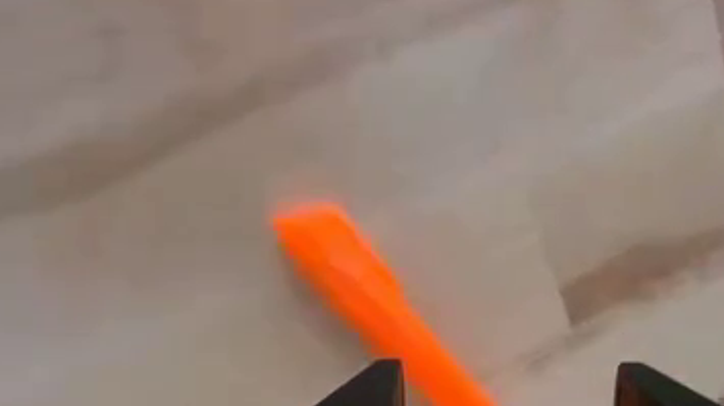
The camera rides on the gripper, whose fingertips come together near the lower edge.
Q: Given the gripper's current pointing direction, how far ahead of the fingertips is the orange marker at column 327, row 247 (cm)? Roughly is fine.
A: About 4 centimeters
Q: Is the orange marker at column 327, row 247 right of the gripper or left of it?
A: Left
